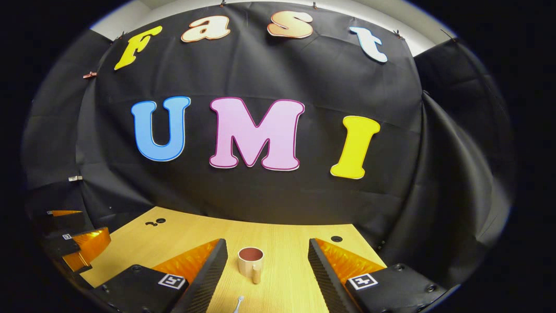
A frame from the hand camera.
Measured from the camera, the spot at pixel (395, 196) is 0.670 meters away.
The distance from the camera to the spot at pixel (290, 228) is 0.712 meters.
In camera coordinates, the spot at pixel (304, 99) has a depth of 0.624 meters.
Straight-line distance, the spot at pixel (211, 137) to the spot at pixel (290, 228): 0.570 meters.
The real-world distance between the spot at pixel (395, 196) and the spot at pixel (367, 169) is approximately 0.245 meters.
